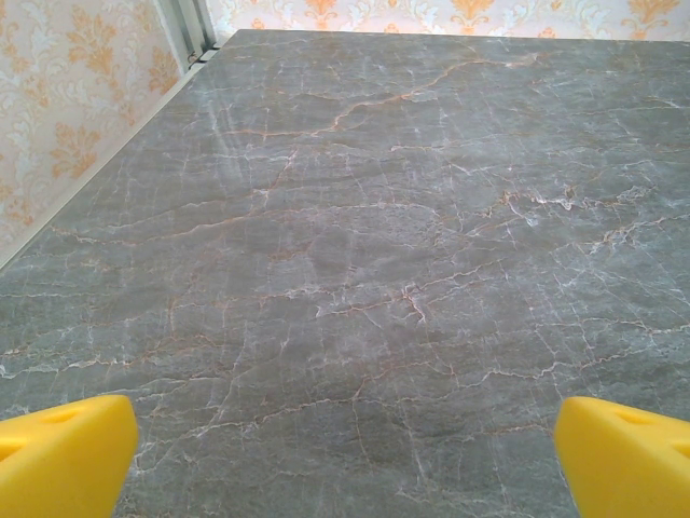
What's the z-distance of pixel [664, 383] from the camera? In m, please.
Roughly 0.167 m from the viewpoint.
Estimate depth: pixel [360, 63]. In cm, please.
Depth: 36.4 cm.
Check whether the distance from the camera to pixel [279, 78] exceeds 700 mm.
No
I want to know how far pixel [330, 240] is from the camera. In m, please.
0.232 m.
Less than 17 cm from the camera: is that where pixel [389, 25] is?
No
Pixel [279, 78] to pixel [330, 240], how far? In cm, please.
19.6 cm
